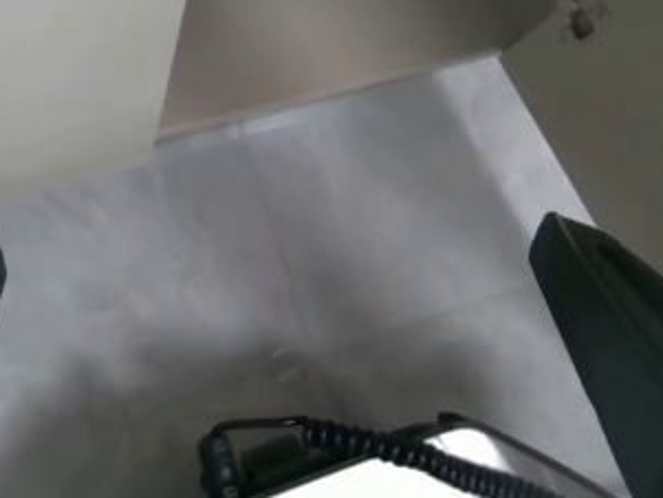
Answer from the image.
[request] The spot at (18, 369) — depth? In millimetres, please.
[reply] 646
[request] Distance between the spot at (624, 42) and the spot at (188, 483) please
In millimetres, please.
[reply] 552
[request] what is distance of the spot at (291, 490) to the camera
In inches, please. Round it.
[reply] 19
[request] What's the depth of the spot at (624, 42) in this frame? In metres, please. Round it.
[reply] 0.64
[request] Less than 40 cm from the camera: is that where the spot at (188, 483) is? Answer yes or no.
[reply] No
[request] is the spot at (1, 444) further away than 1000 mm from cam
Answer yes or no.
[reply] No
